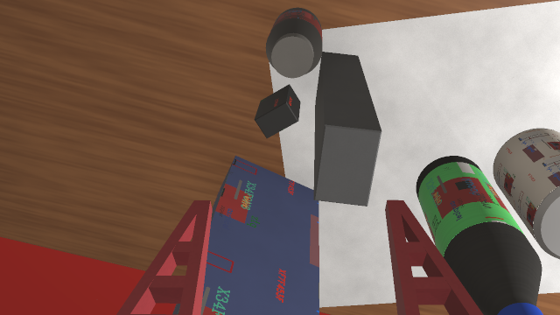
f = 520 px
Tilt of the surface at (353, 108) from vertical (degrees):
0
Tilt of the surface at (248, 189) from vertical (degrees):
0
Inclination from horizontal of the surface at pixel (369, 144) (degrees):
0
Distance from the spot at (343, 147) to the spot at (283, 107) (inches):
5.7
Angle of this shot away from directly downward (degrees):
24
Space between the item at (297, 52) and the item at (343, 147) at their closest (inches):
0.2
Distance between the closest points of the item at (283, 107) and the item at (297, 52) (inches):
1.0
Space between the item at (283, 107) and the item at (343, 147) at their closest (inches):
0.5
